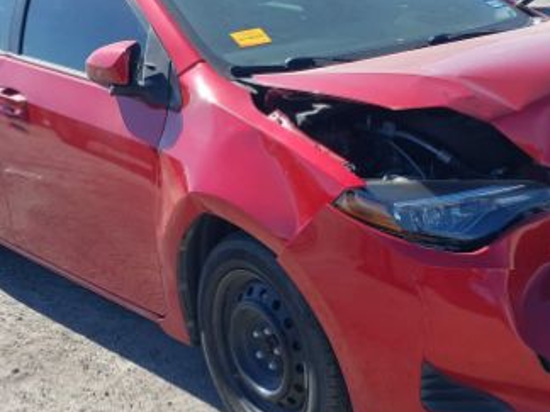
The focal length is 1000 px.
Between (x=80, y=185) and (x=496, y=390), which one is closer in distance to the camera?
(x=496, y=390)

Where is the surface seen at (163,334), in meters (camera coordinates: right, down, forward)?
(-0.48, 0.56, 4.49)

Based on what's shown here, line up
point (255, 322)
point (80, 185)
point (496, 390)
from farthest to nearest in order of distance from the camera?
1. point (80, 185)
2. point (255, 322)
3. point (496, 390)

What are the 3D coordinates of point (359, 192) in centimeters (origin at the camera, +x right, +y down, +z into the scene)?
(24, -4, 282)

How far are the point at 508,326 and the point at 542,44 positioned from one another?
3.44 feet

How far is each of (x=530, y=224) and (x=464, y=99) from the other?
406 millimetres

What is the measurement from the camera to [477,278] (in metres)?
2.62

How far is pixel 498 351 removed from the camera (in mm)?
2642

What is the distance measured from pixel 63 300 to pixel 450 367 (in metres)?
2.77

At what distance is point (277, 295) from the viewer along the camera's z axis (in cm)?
314

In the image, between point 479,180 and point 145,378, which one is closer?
point 479,180

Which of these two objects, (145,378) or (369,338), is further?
(145,378)

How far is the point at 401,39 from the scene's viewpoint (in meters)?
3.77

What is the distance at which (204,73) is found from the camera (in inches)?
134

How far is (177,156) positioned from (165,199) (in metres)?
0.16

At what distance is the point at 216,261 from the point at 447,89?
39.1 inches

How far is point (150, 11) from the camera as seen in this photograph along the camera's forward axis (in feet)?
12.1

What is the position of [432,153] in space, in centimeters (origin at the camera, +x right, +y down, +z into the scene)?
(49, -16, 306)

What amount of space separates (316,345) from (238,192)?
0.52 meters

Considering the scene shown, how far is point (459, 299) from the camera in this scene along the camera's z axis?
8.67 feet

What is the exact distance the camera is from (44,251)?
174 inches

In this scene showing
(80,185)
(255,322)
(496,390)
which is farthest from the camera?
(80,185)

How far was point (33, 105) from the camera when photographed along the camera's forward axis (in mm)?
4173
